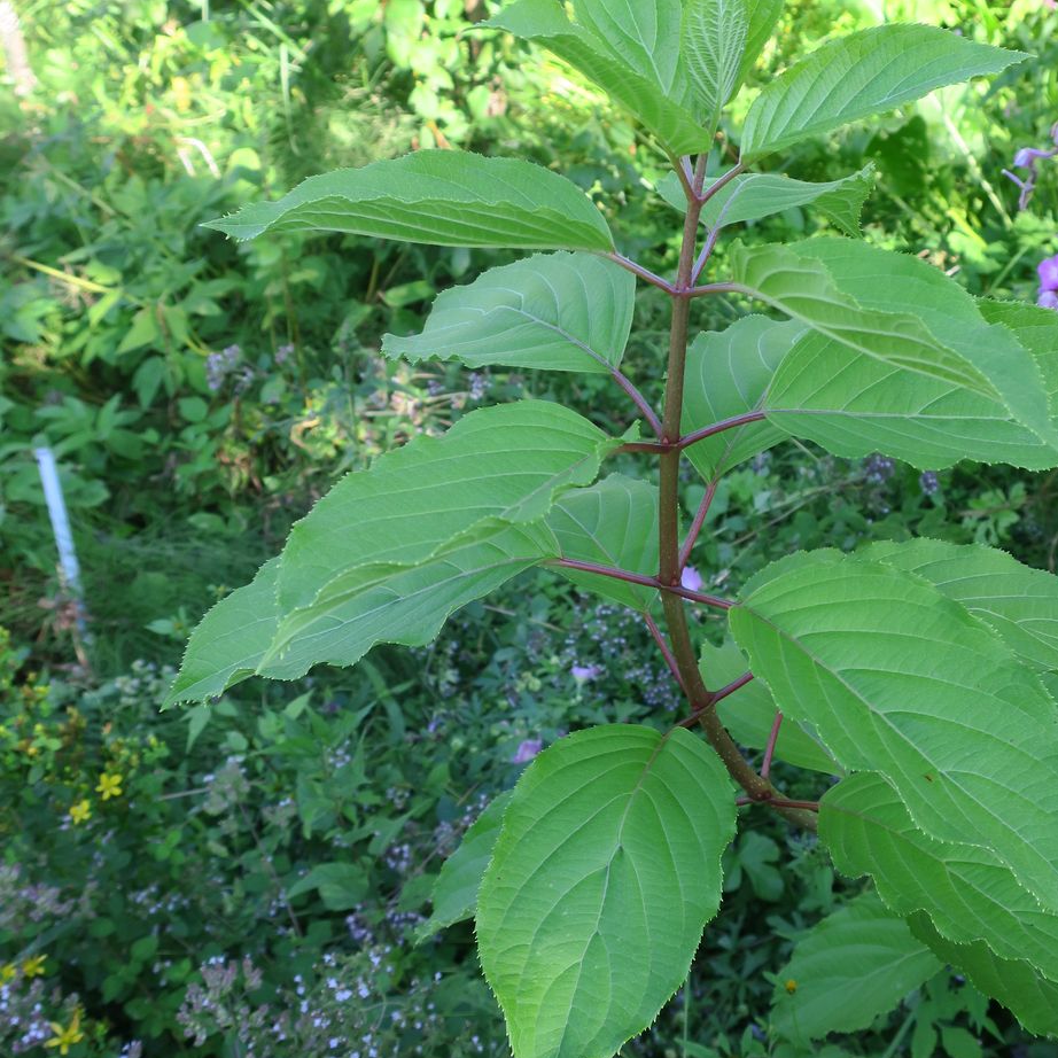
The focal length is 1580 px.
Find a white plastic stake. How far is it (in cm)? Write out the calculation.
Position in the image: (60, 526)
Opposite edges: (43, 445), (85, 633)
Apparent span = √((85 − 43)² + (633 − 445)²) = 193 px
True span ≈ 20.4 cm
Distance from the camera = focal length × true span ÷ apparent span = 1580 × 20.4 ÷ 193 = 167.0 cm
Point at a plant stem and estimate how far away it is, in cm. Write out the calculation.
Position in the image: (674, 510)
Opposite edges: (678, 163), (755, 799)
Apparent span = √((755 − 678)² + (799 − 163)²) = 641 px
True span ≈ 28.8 cm
Distance from the camera = focal length × true span ÷ apparent span = 1580 × 28.8 ÷ 641 = 71.0 cm
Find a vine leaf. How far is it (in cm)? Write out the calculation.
Position in the image: (437, 204)
Opposite edges: (205, 224), (601, 214)
Apparent span = √((601 − 205)² + (224 − 214)²) = 396 px
True span ≈ 15.4 cm
Distance from the camera = focal length × true span ÷ apparent span = 1580 × 15.4 ÷ 396 = 61.4 cm
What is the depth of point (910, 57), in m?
0.619
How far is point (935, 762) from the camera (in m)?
0.588
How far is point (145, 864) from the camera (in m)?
1.232
